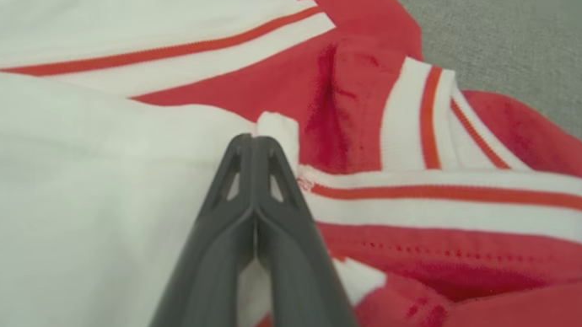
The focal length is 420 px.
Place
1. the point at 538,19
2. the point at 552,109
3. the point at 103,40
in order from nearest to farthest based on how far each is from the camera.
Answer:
1. the point at 103,40
2. the point at 552,109
3. the point at 538,19

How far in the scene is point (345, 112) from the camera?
4.94 inches

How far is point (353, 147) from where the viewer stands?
12.0 cm

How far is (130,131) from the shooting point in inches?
4.11

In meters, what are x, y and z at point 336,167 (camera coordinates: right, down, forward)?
(0.013, 0.001, 0.126)

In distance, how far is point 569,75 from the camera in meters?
0.206

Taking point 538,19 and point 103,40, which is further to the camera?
point 538,19

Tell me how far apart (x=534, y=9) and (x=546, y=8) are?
1.0 centimetres

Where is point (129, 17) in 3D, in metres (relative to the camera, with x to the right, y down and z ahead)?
(-0.049, -0.045, 0.118)

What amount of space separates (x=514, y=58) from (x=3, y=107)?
210 millimetres

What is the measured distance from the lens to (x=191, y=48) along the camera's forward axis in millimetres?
122

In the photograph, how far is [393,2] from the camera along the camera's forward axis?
169 millimetres

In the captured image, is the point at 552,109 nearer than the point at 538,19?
Yes

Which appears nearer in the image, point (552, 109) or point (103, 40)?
point (103, 40)

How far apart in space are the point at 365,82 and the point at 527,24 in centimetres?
14.7

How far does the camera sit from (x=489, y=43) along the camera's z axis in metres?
0.207

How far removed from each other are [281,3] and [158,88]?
0.198 ft

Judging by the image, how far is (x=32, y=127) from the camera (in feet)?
0.317

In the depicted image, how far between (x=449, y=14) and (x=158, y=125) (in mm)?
171

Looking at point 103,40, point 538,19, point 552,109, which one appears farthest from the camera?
point 538,19

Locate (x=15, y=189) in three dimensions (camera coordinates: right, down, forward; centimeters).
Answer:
(-6.7, 0.7, 9.6)

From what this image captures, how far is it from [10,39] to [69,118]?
35mm

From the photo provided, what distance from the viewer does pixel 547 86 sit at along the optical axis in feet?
0.644
